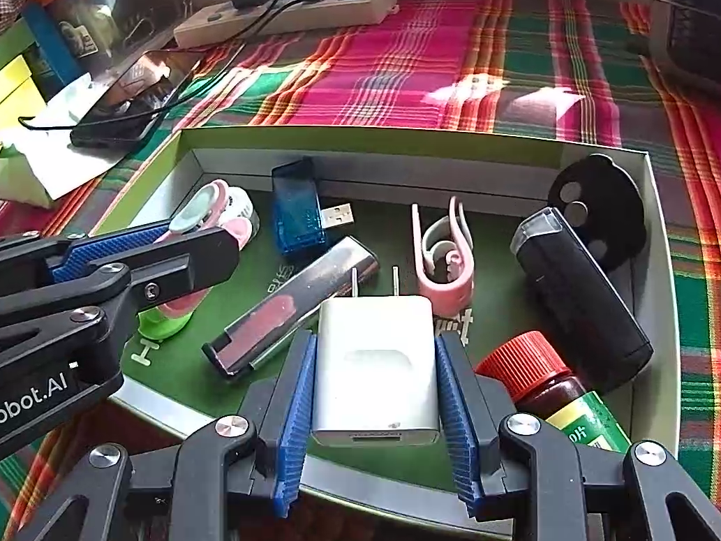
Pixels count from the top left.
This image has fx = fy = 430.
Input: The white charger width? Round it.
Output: 3 cm.
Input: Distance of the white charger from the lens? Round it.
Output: 11 cm.
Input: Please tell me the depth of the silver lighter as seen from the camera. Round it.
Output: 16 cm.
